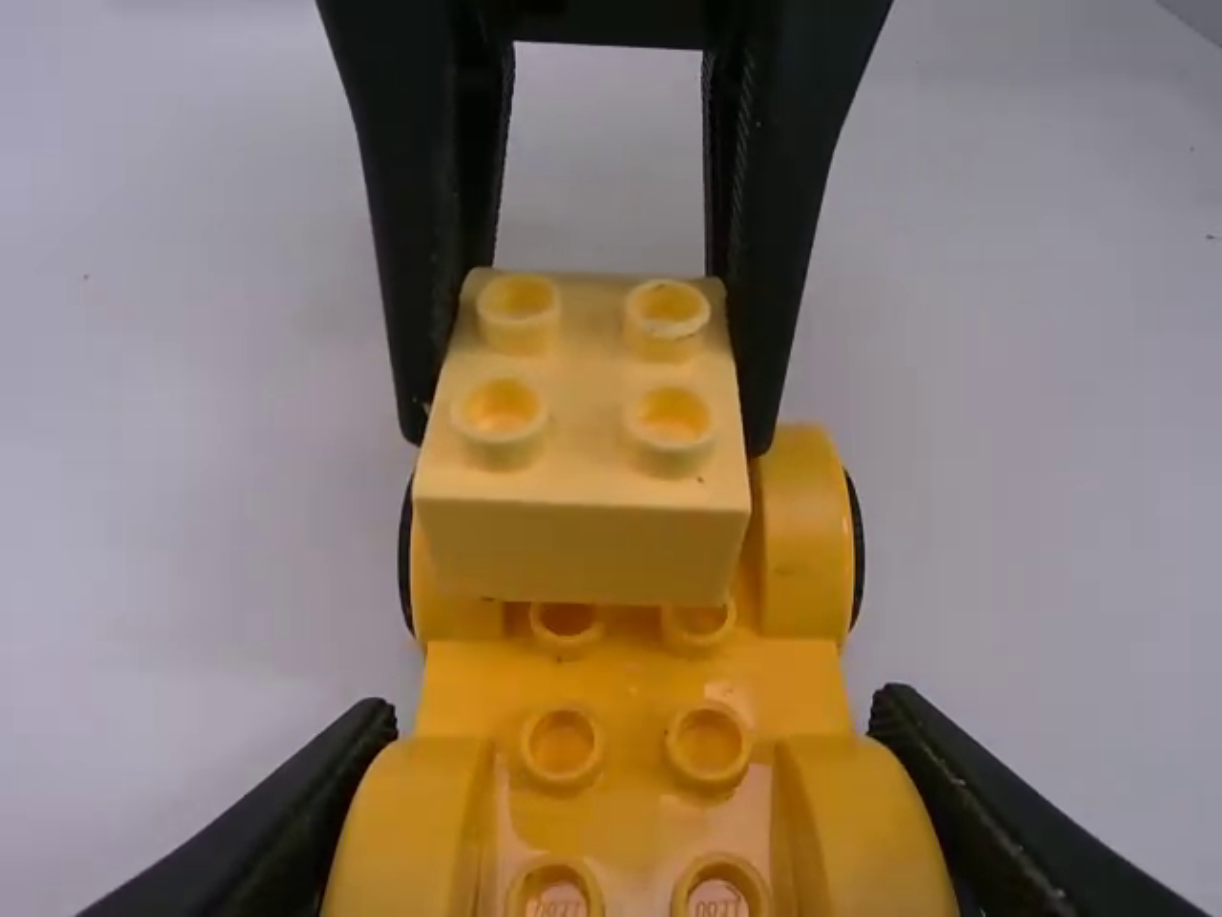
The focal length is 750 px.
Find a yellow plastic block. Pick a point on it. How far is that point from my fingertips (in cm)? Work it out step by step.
Where the fingertips would meet: pixel (631, 736), depth ≈ 9.5 cm
Yellow plastic block: pixel (583, 467), depth ≈ 7.4 cm
Ahead = object depth − fingertip depth = 7.4 − 9.5 = -2.1 cm
Right of the fingertips ≈ -0.5 cm
Down from the fingertips ≈ -3.4 cm
Distance = √(ahead² + right² + down²) = √((-2.1)² + (-0.5)² + (-3.4)²) = 4.0 cm
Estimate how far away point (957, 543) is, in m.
0.128
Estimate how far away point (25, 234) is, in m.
0.181
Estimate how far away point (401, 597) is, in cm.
10.2
